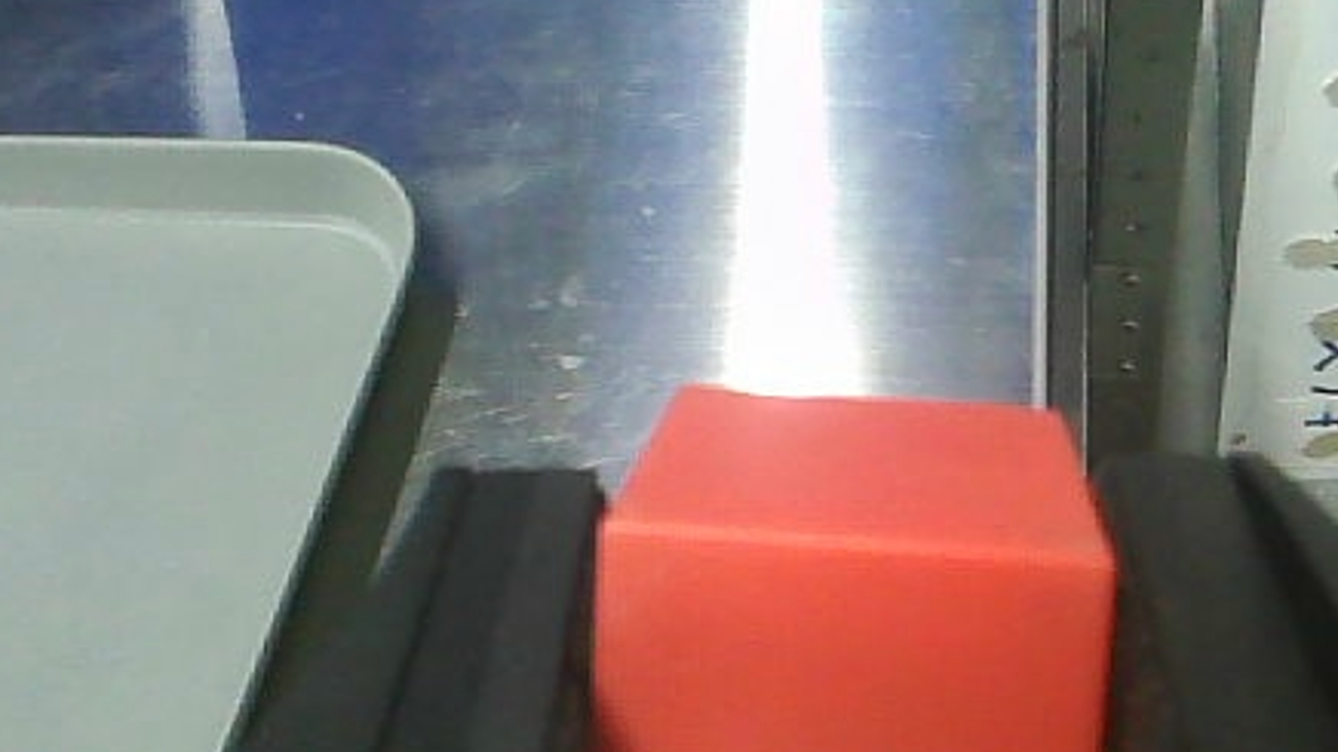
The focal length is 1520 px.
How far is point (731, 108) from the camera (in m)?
0.359
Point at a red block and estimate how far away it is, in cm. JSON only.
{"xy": [857, 596], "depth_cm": 9.4}
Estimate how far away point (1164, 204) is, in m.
0.913
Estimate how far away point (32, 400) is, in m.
0.315
